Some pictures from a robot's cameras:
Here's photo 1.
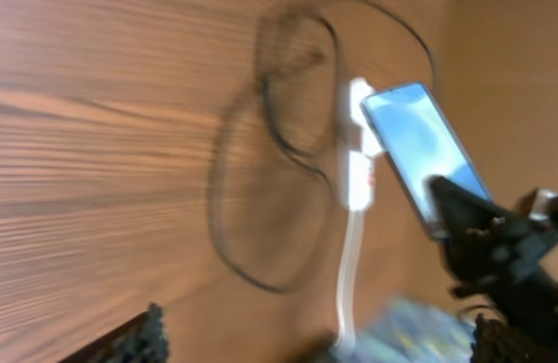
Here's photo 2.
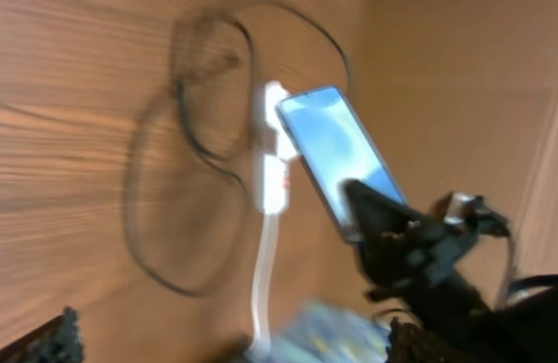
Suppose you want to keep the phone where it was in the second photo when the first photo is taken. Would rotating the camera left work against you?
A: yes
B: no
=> A: yes
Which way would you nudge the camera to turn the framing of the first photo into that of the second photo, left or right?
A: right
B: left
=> A: right
